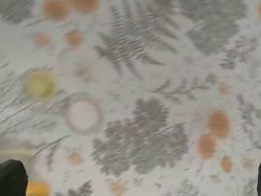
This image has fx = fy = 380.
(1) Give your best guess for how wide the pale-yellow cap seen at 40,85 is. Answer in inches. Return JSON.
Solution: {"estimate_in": 1.3}
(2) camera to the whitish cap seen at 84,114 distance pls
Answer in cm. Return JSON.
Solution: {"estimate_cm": 40.8}
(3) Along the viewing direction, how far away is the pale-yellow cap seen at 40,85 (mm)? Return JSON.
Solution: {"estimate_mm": 390}
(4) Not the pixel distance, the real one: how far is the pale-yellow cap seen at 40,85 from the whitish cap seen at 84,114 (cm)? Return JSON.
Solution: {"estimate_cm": 5.5}
